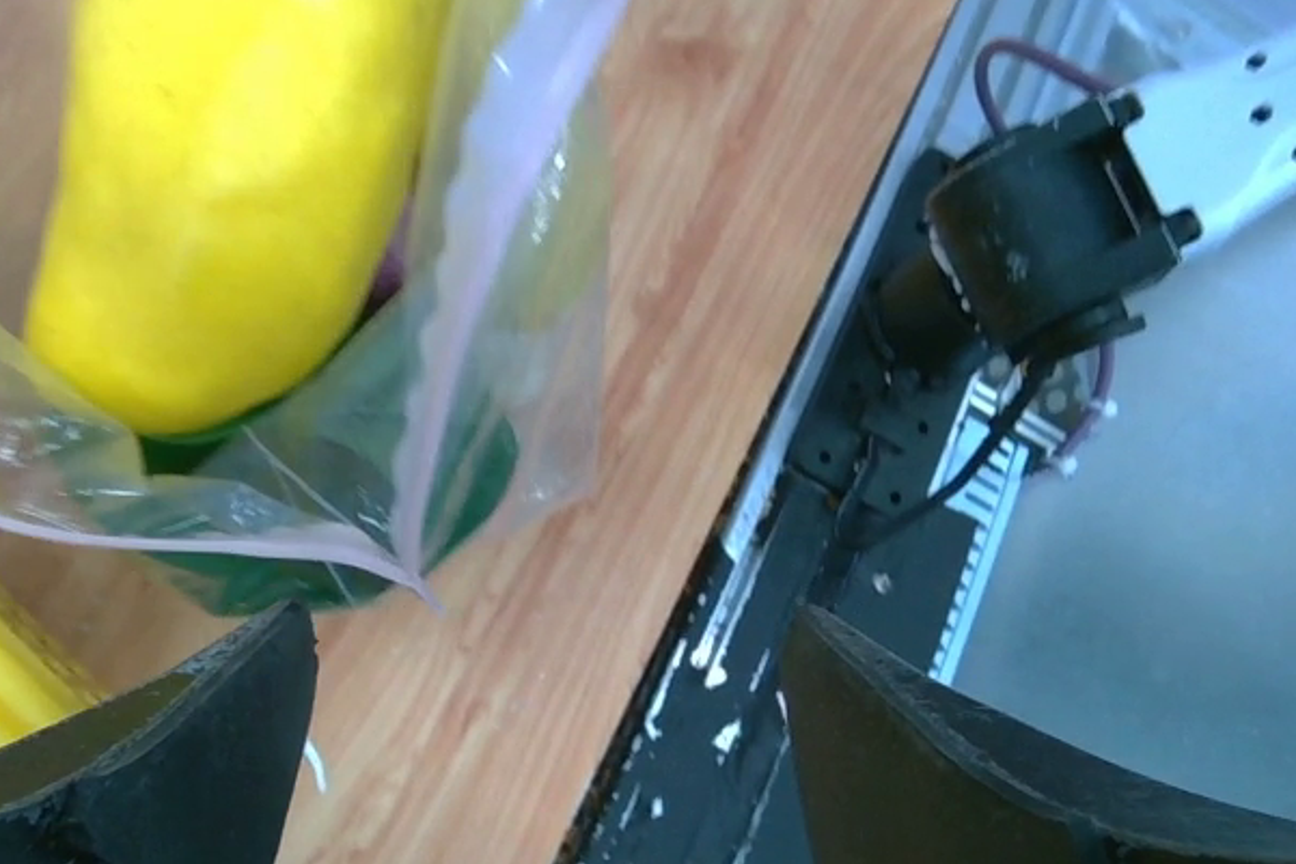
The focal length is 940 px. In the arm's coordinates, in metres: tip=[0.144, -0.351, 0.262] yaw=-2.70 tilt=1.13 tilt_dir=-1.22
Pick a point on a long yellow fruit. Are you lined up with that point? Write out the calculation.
Long yellow fruit: pixel (253, 87)
Where the gripper would land, going straight down: (437, 687)
Error right in the picture ≈ -0.051 m
Error up in the picture ≈ 0.082 m
Picture right, in the arm's axes = (cos(yaw), sin(yaw)) = (cos(-2.70), sin(-2.70)) = (-0.904, -0.427)
Picture up, in the arm's axes = (-sin(yaw), cos(yaw)) = (0.427, -0.904)
Move = error right × picture right + error up × picture up = -0.051 × (-0.904, -0.427) + 0.082 × (0.427, -0.904) = (0.081, -0.052) m
Target = tip + move = (0.144, -0.351) + (0.081, -0.052) = (0.225, -0.403) m
Length of the move = √(0.081² + (-0.052)²) = 0.096 m
Lined up (within 0.02 m)? 0.096 ≥ 0.02, so no
